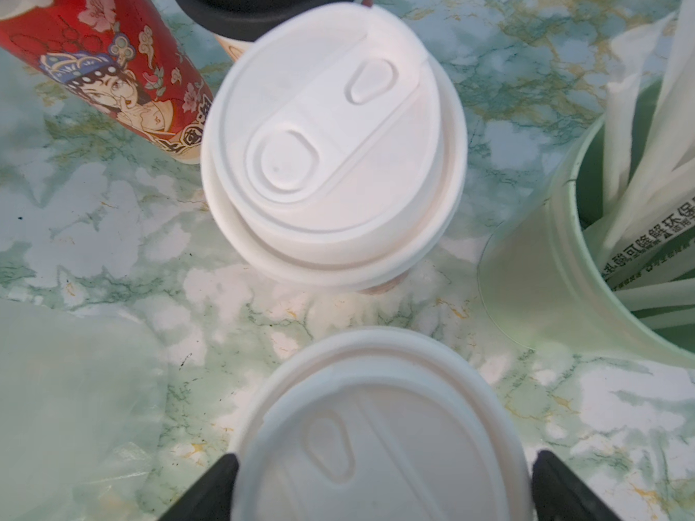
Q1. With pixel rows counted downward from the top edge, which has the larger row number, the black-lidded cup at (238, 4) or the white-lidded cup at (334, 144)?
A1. the white-lidded cup

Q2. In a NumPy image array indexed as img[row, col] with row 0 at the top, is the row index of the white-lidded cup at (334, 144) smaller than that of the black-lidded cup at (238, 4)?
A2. no

